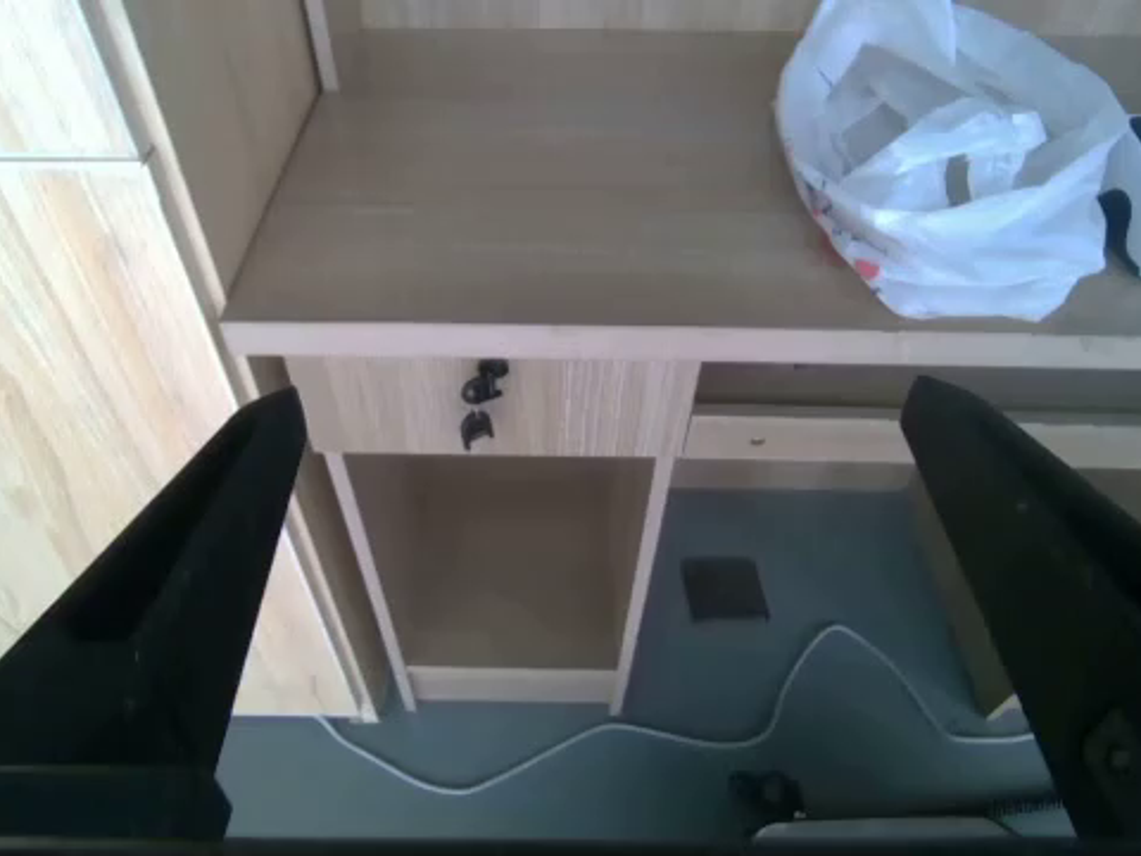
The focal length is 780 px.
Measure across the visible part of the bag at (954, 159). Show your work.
Real span ≈ 20.2 cm
Edge pixels: (787, 156), (1103, 162)
Span in the image = √((1103 − 787)² + (162 − 156)²) = 316 px
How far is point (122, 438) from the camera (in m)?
0.58
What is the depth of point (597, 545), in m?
1.07
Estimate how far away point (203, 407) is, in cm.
55.9
